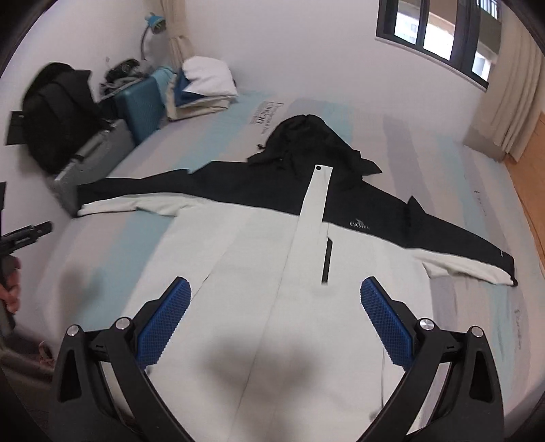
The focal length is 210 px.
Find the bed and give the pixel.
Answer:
[477, 177]

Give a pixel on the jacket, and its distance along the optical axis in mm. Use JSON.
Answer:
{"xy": [289, 258], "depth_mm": 417}

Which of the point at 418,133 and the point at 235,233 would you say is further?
the point at 418,133

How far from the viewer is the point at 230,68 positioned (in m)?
0.867

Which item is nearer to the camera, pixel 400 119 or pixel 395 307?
pixel 395 307

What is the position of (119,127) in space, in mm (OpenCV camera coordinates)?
(-711, -421, 643)

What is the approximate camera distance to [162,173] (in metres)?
0.566

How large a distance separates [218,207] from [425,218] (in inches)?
22.68

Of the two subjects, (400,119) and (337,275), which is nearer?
(337,275)

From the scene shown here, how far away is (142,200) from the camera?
0.497 meters

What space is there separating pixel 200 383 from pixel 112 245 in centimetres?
40.3

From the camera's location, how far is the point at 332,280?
388 millimetres

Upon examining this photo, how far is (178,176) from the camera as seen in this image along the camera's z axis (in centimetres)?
55.3

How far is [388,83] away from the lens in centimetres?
75.5

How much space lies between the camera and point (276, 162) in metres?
0.609

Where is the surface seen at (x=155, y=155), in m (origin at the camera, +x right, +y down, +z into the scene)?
(-0.480, -0.256, 0.667)

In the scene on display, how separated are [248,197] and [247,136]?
33.4 cm

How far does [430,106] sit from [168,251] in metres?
1.291

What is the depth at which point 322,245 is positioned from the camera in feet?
1.443
